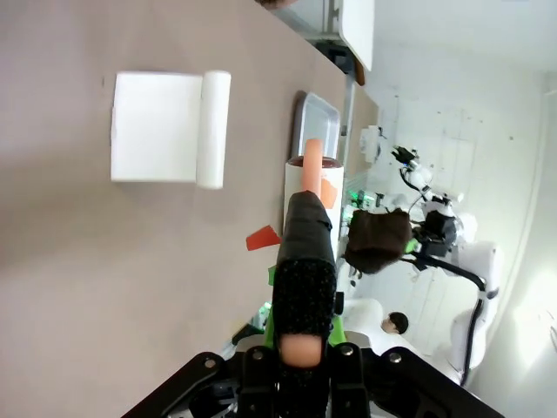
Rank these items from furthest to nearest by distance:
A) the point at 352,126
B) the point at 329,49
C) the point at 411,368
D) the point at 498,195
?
the point at 329,49, the point at 498,195, the point at 352,126, the point at 411,368

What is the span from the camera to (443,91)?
3.488 m

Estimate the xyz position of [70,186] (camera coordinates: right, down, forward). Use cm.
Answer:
(-18.4, -2.4, 23.7)

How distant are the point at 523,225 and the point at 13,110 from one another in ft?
14.671

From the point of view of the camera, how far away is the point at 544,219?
2.627 m

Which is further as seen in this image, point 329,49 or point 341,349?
point 329,49

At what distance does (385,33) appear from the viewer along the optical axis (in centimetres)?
347.1

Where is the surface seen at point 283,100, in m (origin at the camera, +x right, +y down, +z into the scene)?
(0.009, -0.225, 0.602)

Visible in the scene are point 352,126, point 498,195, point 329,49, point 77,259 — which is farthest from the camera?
point 329,49

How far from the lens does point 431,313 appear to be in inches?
151.11

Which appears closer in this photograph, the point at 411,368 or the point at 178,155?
the point at 411,368

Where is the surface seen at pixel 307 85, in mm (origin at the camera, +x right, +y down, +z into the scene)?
(68, -302, 705)

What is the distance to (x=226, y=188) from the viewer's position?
0.479m

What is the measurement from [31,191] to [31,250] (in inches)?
1.97

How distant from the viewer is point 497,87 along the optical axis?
3.088 metres

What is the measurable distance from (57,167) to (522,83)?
4.492 meters

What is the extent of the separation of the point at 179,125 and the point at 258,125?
0.263 m

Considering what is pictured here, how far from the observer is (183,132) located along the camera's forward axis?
287 millimetres

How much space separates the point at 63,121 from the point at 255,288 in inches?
20.07

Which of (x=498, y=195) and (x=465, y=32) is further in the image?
(x=498, y=195)

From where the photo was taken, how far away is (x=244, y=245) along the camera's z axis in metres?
0.564

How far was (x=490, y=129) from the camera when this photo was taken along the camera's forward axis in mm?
3265

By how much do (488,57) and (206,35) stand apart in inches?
161.34
